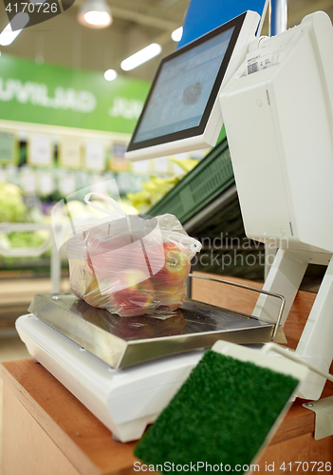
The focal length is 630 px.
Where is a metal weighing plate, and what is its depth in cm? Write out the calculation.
Location: (146, 330)
Edge pixels: (28, 309), (283, 335)
Apparent size = √((283 - 28)² + (335 - 309)²) = 256 px
Physical size ≈ 36.9 cm
Distance from the camera = focal length · physical size / apparent size = 630 · 36.9 / 256 = 90.8 cm
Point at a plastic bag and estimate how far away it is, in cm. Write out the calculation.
Location: (131, 262)
Edge pixels: (68, 257), (190, 267)
Apparent size = √((190 - 68)² + (267 - 257)²) = 122 px
Physical size ≈ 18.5 cm
Distance from the camera = focal length · physical size / apparent size = 630 · 18.5 / 122 = 95.5 cm
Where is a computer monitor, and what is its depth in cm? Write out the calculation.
Location: (191, 91)
Edge pixels: (134, 160), (248, 11)
Apparent size = √((248 - 134)² + (160 - 11)²) = 188 px
Physical size ≈ 33.4 cm
Distance from the camera = focal length · physical size / apparent size = 630 · 33.4 / 188 = 111.9 cm
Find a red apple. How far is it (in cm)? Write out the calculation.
Location: (132, 294)
Edge pixels: (132, 315), (133, 269)
Apparent size = √((133 - 132)² + (315 - 269)²) = 46 px
Physical size ≈ 7.0 cm
Distance from the camera = focal length · physical size / apparent size = 630 · 7.0 / 46 = 95.9 cm
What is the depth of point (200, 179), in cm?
144.9
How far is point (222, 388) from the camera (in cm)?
76.4
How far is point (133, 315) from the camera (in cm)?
95.6
